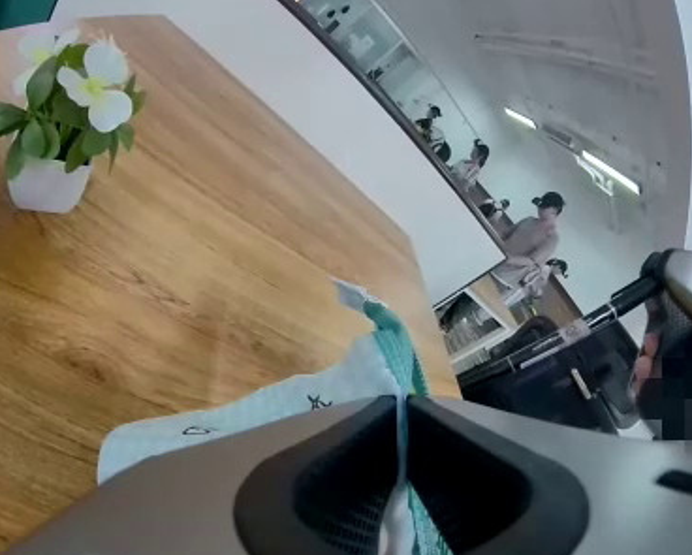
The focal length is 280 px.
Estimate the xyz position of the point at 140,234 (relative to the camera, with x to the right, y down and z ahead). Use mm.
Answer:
(-207, -40, 260)

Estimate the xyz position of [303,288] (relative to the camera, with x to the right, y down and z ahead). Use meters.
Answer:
(-0.060, 0.016, 0.408)

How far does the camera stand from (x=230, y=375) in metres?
0.258

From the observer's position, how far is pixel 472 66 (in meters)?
4.381

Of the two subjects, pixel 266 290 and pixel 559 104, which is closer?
pixel 266 290

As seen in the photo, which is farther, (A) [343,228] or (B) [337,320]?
(A) [343,228]

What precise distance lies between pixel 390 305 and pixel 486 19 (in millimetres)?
5868

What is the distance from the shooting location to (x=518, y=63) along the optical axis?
11.875 feet

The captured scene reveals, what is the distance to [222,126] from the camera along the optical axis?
1.548 ft

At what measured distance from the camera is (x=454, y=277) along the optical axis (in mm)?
1176

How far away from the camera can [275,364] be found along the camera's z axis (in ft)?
0.994

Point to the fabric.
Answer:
[251,422]

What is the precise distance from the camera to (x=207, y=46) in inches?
22.07

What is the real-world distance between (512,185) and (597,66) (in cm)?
255.6

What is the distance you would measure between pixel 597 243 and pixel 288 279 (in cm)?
519.8

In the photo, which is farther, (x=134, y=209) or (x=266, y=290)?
(x=266, y=290)

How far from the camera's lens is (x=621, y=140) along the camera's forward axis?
8.437ft

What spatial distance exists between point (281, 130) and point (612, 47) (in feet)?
13.052
